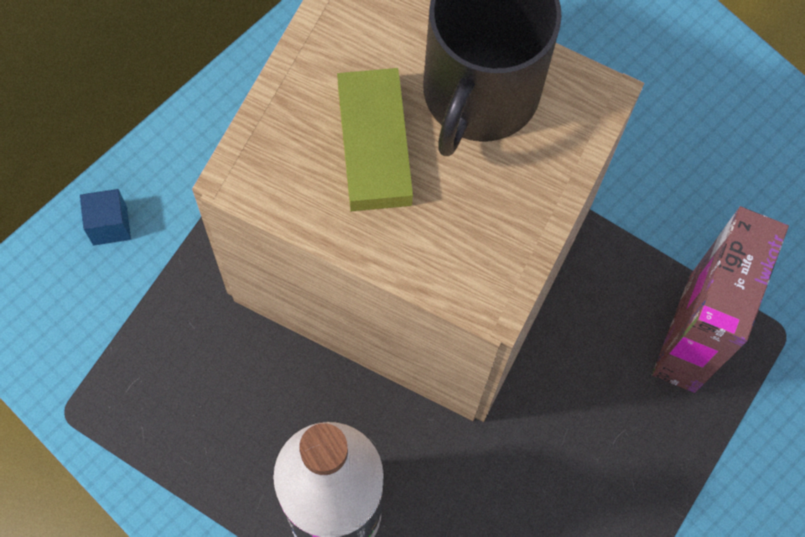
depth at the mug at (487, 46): 103 cm
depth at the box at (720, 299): 106 cm
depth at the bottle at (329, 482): 94 cm
